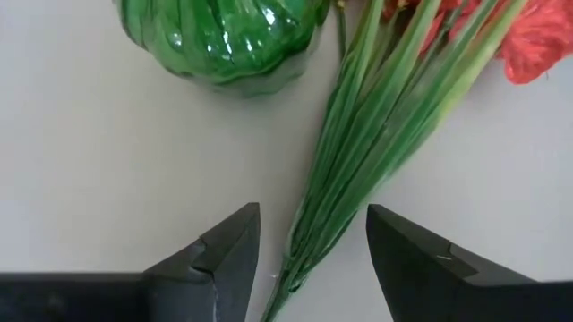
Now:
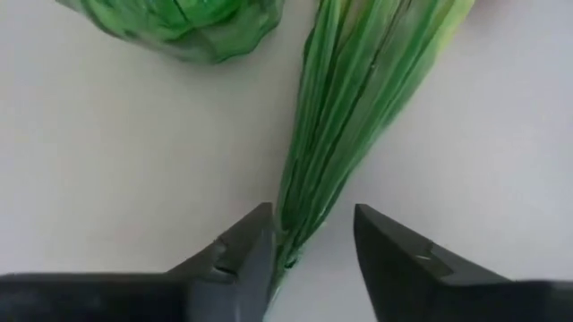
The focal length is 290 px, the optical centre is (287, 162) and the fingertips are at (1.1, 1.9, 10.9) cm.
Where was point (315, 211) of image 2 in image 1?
[323, 242]
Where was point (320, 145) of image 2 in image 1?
[334, 185]
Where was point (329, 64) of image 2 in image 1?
[349, 118]
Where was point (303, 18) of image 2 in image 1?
[326, 74]
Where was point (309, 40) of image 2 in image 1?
[333, 96]
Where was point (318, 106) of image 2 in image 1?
[335, 150]
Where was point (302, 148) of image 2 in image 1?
[317, 183]
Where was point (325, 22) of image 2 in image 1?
[349, 84]
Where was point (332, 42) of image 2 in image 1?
[353, 101]
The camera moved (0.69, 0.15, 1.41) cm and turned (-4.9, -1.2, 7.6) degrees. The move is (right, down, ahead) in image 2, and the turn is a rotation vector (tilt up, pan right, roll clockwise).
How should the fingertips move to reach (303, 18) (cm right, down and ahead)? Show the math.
Same point in image 1: (326, 74)
Lens distortion: small
Corrected for the turn = (326, 74) rotated by (4.9, 1.2, -7.6) degrees = (319, 41)
Disparity in y = 41 - 18 = 23 px
Pixels from centre = 41 - 162 = -121 px
Depth = (focal length * move down - pixels from centre * move ahead) / disparity = (290 * 0.15 - (-121) * 1.41) / 23 = (43.5 - (-170.61)) / 23 = 214.11 / 23 = 9.3 cm
Right of the camera = (x - centre x) * depth / focal length = (303 - 287) * 9.3 / 290 = 0.5 cm
Down from the camera = (y - centre y) * depth / focal length = (18 - 162) * 9.3 / 290 = -4.6 cm
Offset = (right, down, depth) - fingertips = (0.5, -4.6, 9.3) - (1.1, 1.9, 10.9) = (-0.6, -6.5, -1.6) cm
Would the fingertips close on that exact spot? no
